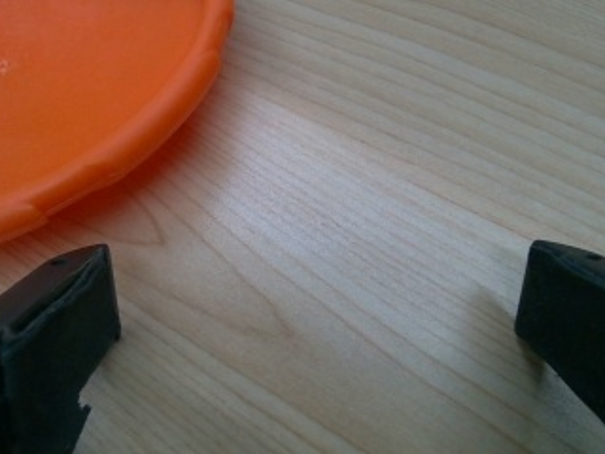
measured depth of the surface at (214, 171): 12 cm.
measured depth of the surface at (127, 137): 9 cm.
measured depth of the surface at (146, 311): 10 cm.
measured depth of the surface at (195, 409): 9 cm.
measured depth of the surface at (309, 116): 13 cm.
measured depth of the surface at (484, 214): 12 cm.
